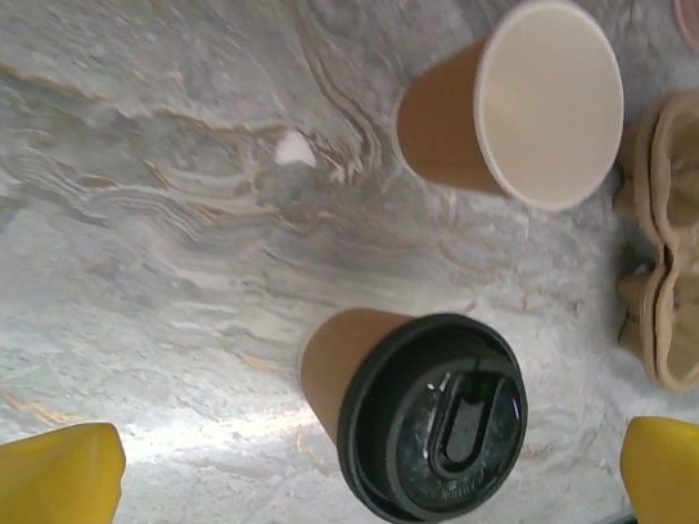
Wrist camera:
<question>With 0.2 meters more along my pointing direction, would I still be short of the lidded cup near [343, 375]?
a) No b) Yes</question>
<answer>a) No</answer>
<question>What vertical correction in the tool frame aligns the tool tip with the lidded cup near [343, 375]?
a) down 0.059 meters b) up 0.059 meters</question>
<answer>a) down 0.059 meters</answer>
